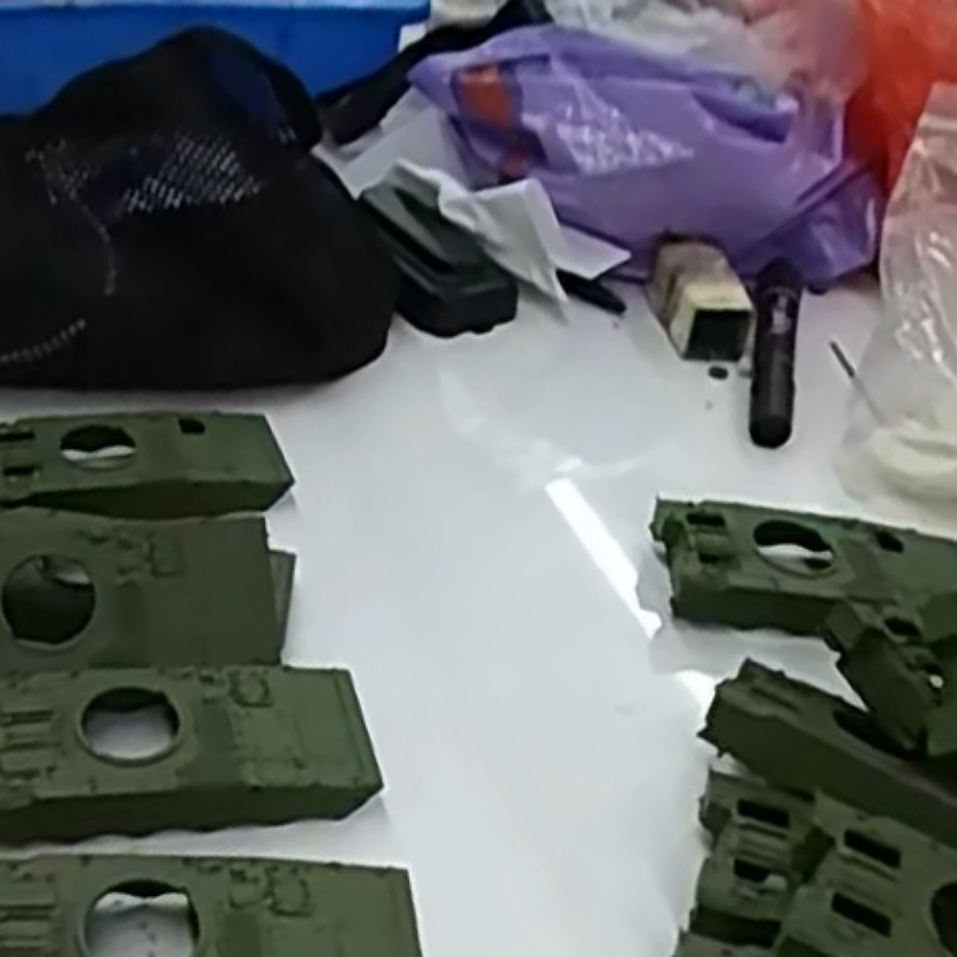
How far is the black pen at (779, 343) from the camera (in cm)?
56.2
